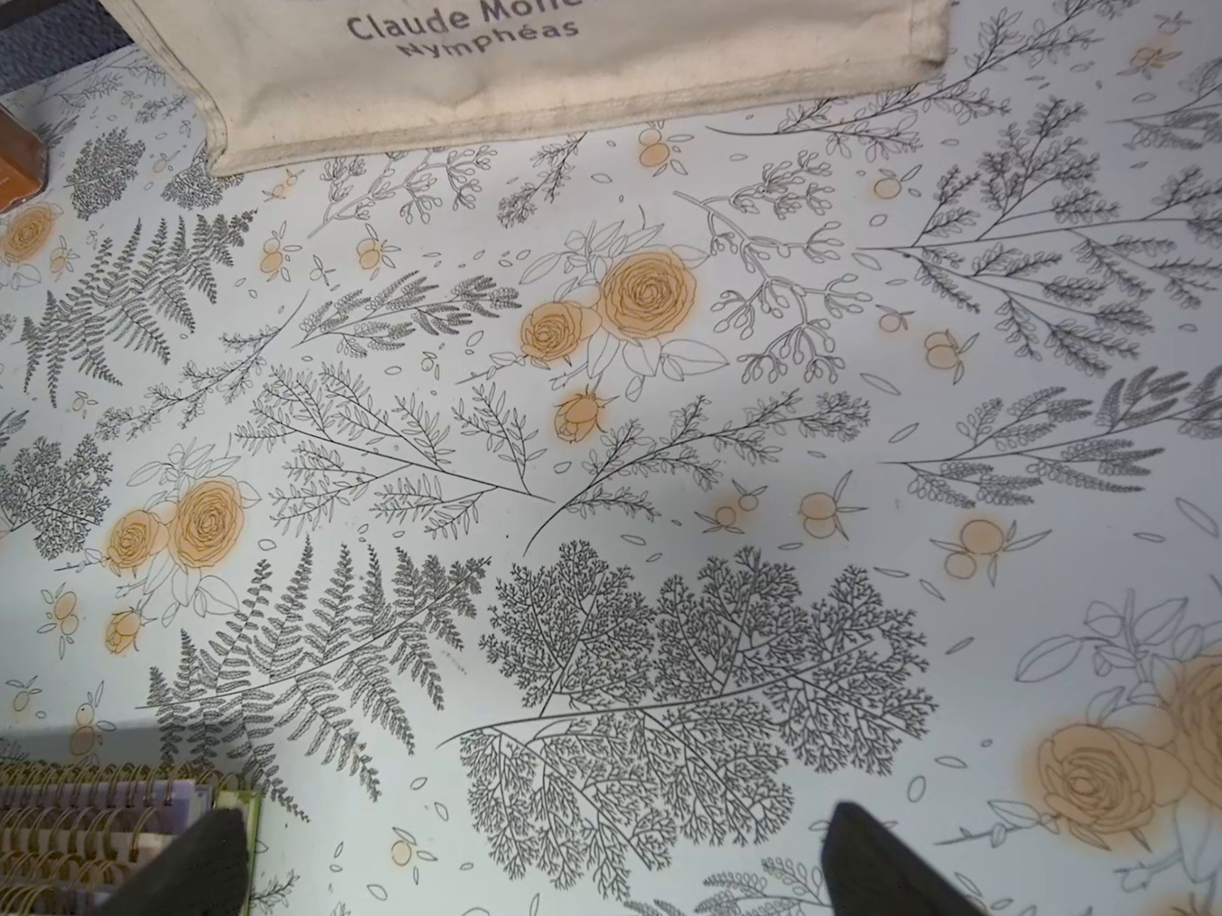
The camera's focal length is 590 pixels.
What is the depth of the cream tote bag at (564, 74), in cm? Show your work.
Physical size ≈ 35.7 cm
Edge pixels: (169, 74), (934, 74)
Apparent size = 934 − 169 = 765 px
Depth = focal length × physical size / apparent size = 590 × 35.7 / 765 = 27.5 cm
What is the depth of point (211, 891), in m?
0.086
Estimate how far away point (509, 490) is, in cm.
23.2
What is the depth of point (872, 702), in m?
0.180
